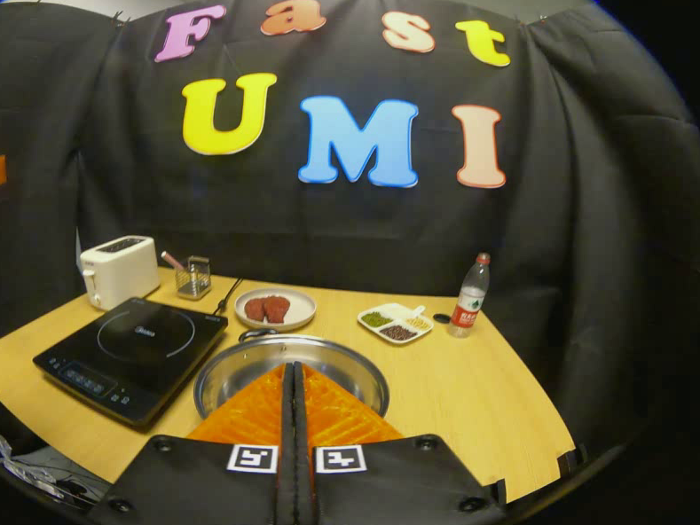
(1) Please report the distance between the lens and the spot at (x=392, y=78). No need to be exact.
Solution: 70 centimetres
(2) Please report the distance between the lens and the spot at (x=387, y=218). No need to be exact.
Solution: 85 centimetres
(3) Please report the distance between the lens and the spot at (x=189, y=197). No need to be exact.
Solution: 80 centimetres
(4) Please report the distance between the lens and the spot at (x=51, y=223). No need to be exact.
Solution: 61 centimetres
